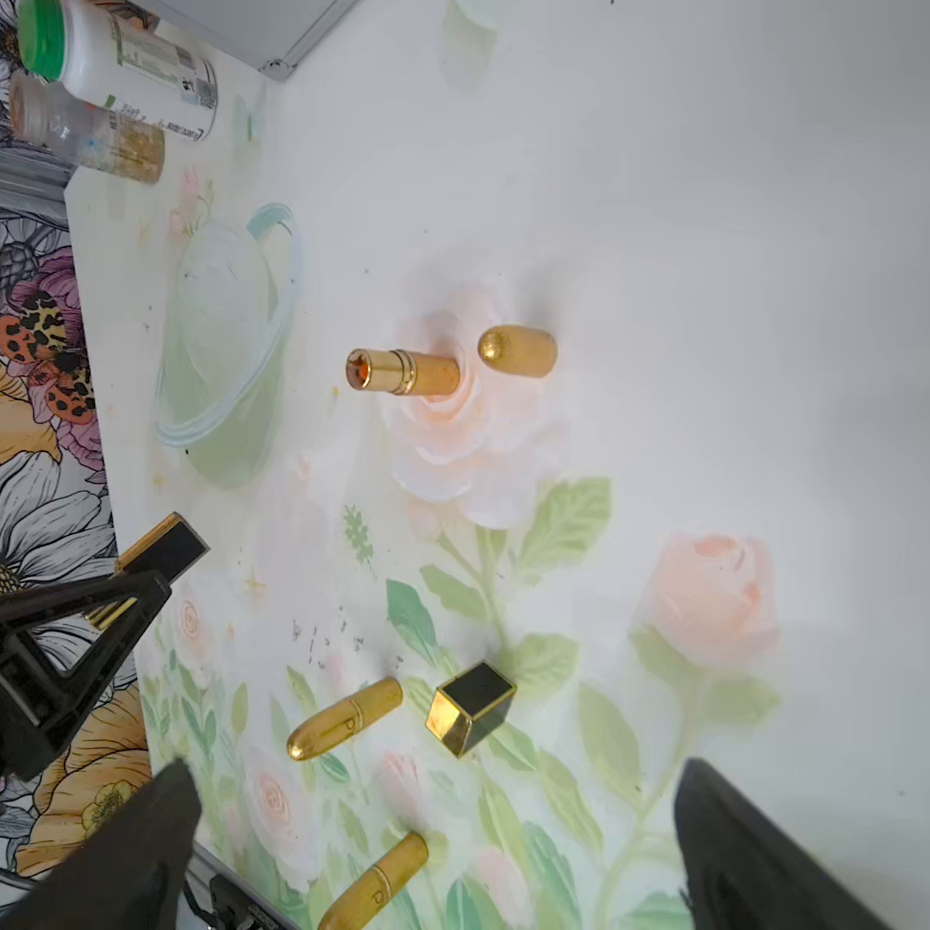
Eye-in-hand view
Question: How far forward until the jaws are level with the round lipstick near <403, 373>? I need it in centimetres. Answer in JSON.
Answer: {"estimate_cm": 16.6}

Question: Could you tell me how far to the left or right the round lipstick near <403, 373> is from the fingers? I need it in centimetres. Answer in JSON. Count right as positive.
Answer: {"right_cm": -1.6}

